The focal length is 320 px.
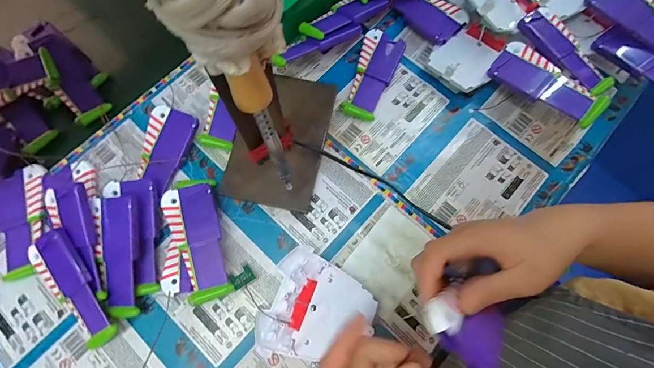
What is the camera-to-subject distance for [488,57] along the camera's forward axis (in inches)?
14.67

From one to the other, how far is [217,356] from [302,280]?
0.11 m

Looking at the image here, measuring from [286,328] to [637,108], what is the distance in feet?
2.38

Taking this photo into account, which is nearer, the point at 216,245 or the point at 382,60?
the point at 216,245

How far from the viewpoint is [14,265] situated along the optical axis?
0.33 m

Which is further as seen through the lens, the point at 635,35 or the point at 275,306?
the point at 635,35

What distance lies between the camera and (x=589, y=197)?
2.840ft

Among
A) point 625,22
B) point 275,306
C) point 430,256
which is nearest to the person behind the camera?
point 430,256

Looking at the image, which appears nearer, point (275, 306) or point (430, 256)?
point (430, 256)

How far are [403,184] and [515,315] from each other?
0.536 ft

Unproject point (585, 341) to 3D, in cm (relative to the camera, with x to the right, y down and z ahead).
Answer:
(18.2, 11.1, 22.5)

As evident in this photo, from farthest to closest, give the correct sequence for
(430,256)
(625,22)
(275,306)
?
1. (625,22)
2. (275,306)
3. (430,256)

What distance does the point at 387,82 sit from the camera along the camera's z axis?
0.39 metres

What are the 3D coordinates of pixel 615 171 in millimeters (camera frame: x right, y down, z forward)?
(690, -29, 764)

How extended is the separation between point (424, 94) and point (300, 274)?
260 mm

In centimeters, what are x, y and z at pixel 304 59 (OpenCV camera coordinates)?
(-2.9, -16.0, 41.0)

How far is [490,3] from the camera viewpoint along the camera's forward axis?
0.36 m

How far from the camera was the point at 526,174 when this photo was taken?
37.0 cm

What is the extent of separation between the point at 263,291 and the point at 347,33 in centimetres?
31.3

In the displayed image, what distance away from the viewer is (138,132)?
38.1cm

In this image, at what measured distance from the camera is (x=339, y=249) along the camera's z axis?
1.147 ft

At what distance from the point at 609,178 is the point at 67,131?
1096 millimetres

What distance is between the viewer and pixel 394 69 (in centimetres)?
39.5
